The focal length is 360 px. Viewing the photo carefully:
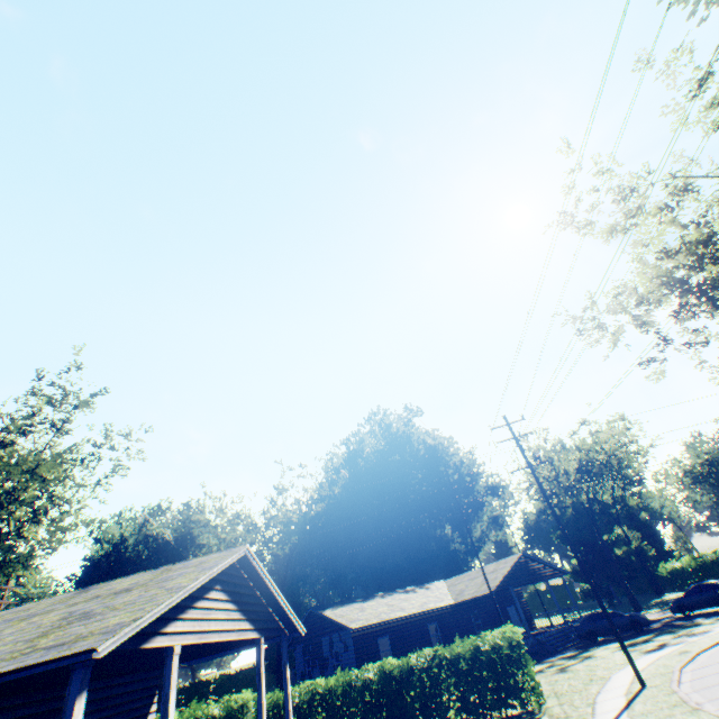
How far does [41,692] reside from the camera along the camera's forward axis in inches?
373

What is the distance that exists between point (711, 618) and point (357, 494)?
39.2 m

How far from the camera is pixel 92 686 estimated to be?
10922 millimetres

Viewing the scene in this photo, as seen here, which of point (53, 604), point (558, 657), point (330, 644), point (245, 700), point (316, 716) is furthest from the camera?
point (330, 644)

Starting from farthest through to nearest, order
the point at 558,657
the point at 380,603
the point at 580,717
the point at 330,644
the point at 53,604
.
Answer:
1. the point at 380,603
2. the point at 330,644
3. the point at 558,657
4. the point at 580,717
5. the point at 53,604

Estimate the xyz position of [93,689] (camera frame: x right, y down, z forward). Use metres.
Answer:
(-8.08, 10.03, 10.94)

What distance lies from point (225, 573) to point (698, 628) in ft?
93.0

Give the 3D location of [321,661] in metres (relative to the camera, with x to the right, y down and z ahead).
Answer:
(-2.95, 23.61, 28.14)

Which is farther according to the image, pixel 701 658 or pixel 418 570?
pixel 418 570

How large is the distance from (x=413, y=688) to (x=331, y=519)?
3430cm

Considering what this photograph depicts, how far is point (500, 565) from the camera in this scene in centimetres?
3158

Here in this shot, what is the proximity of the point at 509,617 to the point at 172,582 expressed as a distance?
36.4 metres

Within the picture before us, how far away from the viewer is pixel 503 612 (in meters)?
33.4

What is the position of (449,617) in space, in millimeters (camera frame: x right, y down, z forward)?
(7645, 21796, 30391)

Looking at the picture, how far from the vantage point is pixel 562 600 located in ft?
228

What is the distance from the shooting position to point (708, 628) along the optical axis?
20234mm

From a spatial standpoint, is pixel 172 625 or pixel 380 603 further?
pixel 380 603

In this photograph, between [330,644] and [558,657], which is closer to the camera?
[558,657]

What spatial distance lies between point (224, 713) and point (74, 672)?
567 inches

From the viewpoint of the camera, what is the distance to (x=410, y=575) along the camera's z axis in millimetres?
44281

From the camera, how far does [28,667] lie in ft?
17.0

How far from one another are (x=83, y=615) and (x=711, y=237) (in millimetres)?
23860

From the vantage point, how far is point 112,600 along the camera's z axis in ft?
26.4
